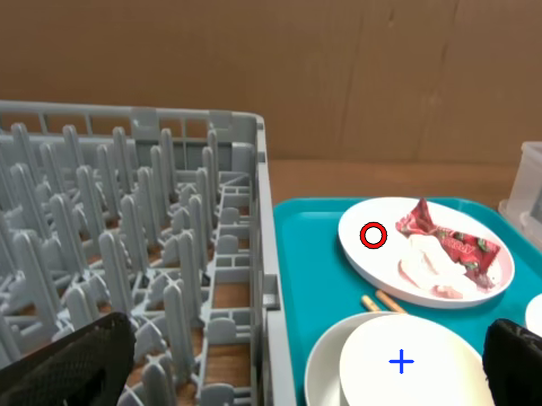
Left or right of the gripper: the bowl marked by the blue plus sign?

Looks like right.

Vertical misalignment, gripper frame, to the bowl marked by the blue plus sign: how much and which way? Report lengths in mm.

I'd say 81 mm down.

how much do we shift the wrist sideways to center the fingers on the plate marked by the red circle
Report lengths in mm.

From here, 71 mm right.

